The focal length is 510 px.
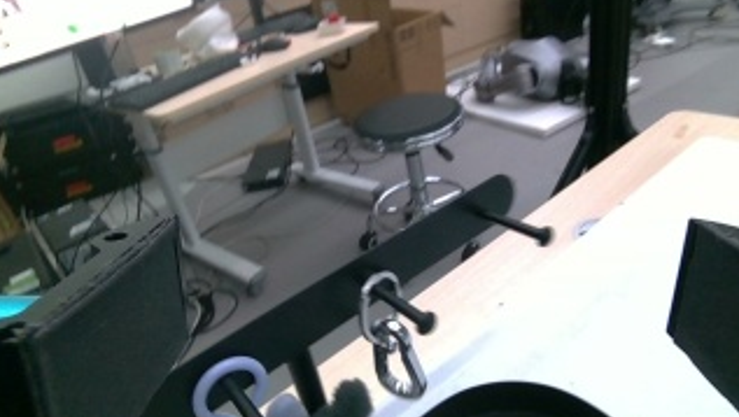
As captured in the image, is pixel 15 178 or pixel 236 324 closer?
pixel 236 324

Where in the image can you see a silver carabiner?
[392,343]

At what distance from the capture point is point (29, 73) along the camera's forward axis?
7.757 ft

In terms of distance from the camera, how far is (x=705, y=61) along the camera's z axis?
256.8 cm

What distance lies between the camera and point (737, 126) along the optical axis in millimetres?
669

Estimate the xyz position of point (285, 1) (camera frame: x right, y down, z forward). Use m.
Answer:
(-0.381, -0.946, 2.309)

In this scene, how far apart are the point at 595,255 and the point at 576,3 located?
308.1cm

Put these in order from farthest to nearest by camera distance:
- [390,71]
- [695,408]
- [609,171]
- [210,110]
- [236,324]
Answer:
[390,71] > [210,110] > [236,324] > [609,171] > [695,408]

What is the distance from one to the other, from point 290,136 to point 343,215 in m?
0.826

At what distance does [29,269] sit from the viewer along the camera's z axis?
1.267 metres

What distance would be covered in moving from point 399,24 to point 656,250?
1.953 m

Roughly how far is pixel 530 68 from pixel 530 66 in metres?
0.010

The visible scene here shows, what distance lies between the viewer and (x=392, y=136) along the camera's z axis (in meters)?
1.323

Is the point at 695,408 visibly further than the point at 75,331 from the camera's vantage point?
Yes

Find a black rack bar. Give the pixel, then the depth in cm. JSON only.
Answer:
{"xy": [313, 311], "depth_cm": 19.8}

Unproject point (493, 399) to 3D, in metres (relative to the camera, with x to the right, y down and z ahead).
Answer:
(0.084, 0.130, 0.341)

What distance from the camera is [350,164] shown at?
2.308m

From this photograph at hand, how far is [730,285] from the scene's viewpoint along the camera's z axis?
7.8cm

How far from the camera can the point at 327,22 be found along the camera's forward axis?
1619 mm
